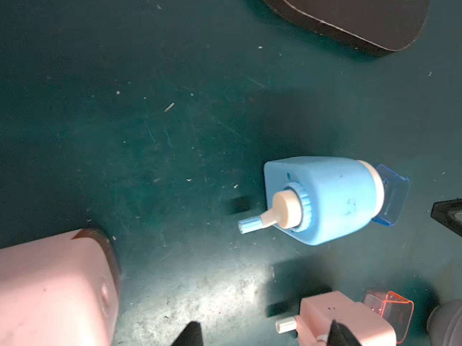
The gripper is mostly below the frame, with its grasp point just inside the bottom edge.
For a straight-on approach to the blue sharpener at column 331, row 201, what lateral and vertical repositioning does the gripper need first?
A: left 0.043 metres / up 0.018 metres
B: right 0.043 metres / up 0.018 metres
B
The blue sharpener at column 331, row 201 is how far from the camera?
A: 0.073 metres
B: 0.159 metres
B
